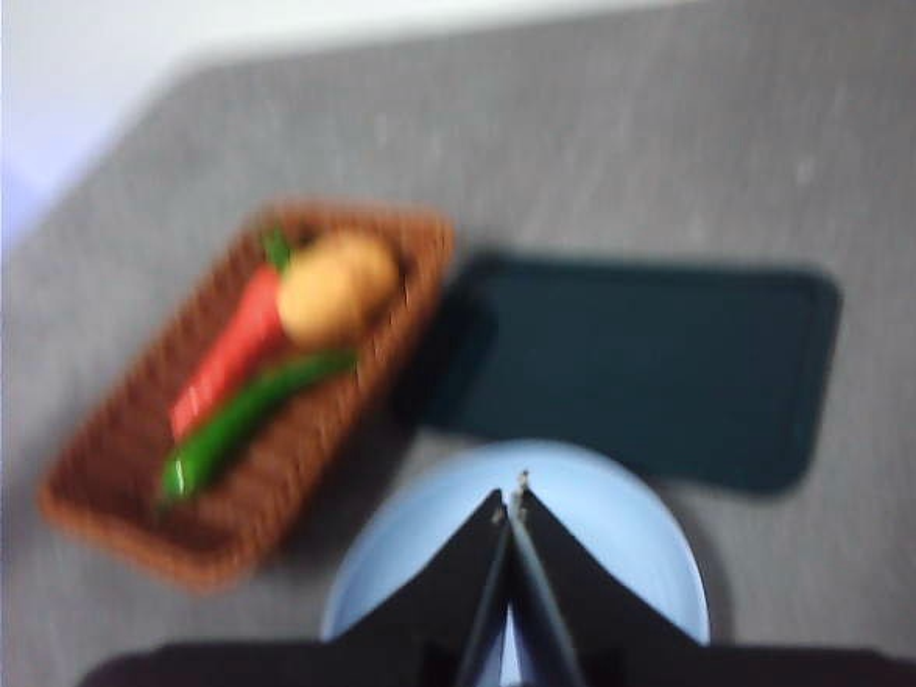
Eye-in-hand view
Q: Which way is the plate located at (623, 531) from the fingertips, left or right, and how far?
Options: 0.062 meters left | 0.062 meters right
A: 0.062 meters right
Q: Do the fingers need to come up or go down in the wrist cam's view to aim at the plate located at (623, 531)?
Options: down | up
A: down
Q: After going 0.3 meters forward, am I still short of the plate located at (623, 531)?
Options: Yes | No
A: No
